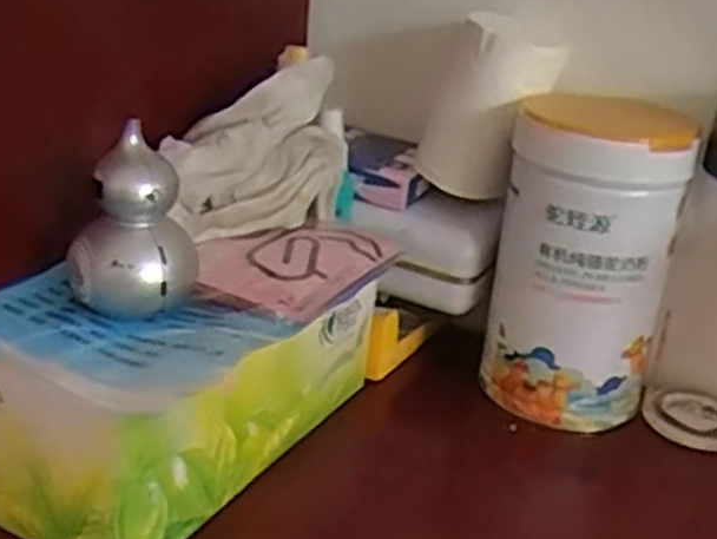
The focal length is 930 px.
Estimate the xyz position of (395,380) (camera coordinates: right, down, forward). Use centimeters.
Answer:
(2.7, 8.0, 66.9)

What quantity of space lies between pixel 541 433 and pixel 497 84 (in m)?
0.238

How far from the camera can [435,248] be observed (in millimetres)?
618

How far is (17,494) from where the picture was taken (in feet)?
1.422

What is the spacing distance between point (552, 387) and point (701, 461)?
120 mm

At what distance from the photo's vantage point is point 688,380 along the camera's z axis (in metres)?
0.624

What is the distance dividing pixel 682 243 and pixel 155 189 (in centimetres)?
33.1

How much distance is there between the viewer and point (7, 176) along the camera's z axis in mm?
526

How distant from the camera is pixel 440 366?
69.0cm

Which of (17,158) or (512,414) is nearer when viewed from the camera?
(17,158)

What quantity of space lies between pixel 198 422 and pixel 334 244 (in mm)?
157

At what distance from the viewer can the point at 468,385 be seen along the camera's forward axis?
26.41 inches

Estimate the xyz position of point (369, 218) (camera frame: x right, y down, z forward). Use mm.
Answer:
(8, -38, 689)

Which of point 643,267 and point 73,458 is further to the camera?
point 643,267

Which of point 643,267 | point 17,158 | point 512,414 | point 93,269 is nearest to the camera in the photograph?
point 93,269

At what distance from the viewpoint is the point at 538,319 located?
590 millimetres

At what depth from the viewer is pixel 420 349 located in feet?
2.283

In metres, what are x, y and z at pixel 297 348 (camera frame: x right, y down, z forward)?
(-0.034, 0.044, 0.516)

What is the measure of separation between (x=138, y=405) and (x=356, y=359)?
222 millimetres

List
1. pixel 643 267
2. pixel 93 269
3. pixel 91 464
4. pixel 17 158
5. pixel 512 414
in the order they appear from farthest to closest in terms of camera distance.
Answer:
pixel 512 414, pixel 643 267, pixel 17 158, pixel 93 269, pixel 91 464

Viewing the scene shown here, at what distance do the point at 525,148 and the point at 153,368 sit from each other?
0.920 ft

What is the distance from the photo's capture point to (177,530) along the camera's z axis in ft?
1.494

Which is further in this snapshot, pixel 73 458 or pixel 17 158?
pixel 17 158
